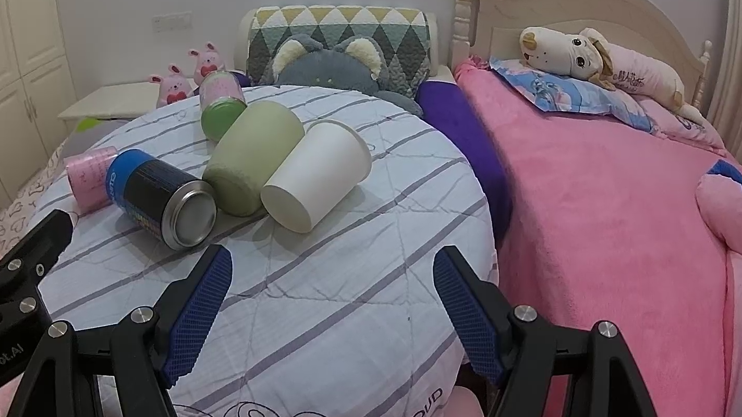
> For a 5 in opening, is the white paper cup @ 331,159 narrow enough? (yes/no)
yes
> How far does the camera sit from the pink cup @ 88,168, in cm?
27 cm
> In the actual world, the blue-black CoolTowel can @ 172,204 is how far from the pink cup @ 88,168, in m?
0.14 m
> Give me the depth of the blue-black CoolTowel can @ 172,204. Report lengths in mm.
222 mm
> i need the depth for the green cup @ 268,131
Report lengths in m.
0.30 m
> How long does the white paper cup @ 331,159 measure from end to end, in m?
0.10 m
